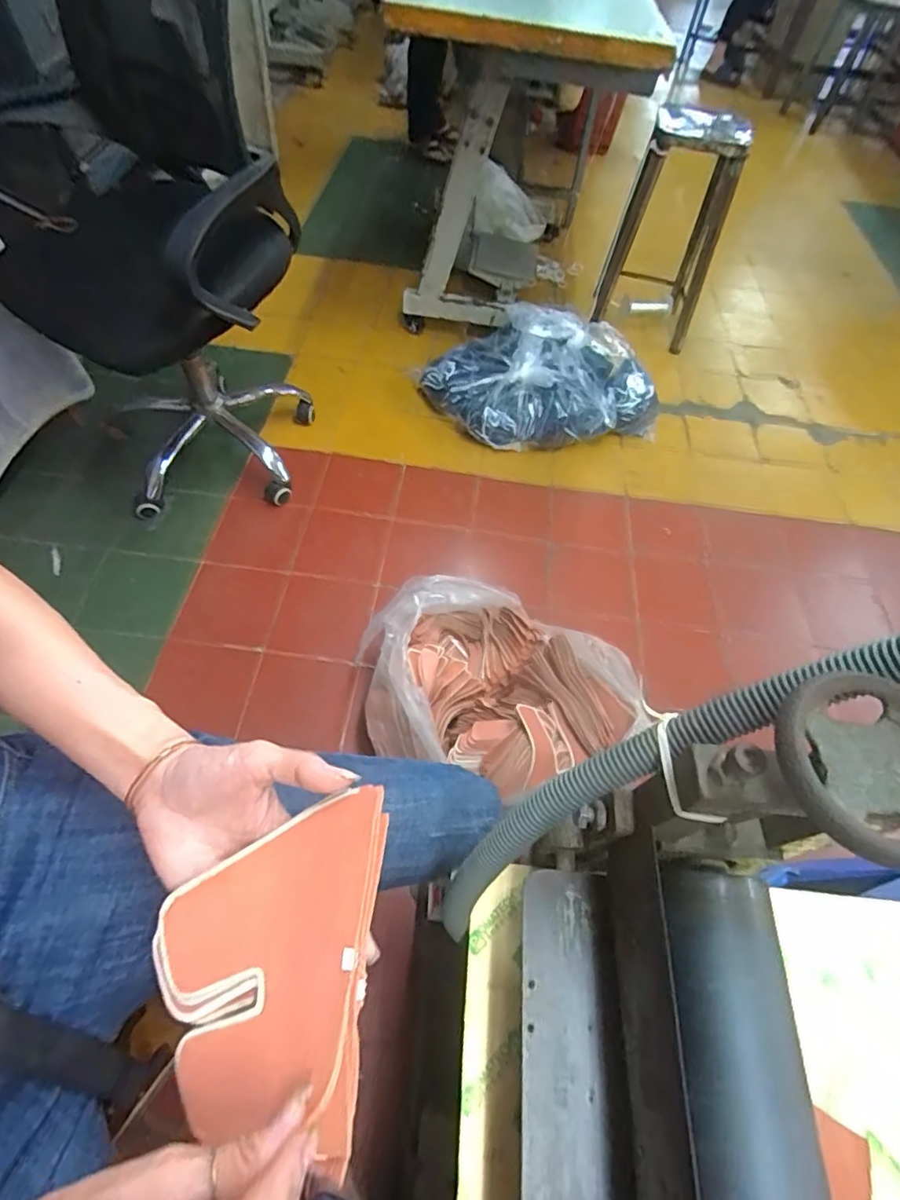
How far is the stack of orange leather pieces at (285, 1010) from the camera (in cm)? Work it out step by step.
Edges: (377, 786), (332, 1184)
True size ~ 20.4 cm
Size in pixels = sqrt((377 - 332)**2 + (1184 - 786)**2) = 401 px
Focal length ~ 550 px
Distance from the camera = focal length * true size / size in pixels = 550 * 20.4 / 401 = 28.0 cm
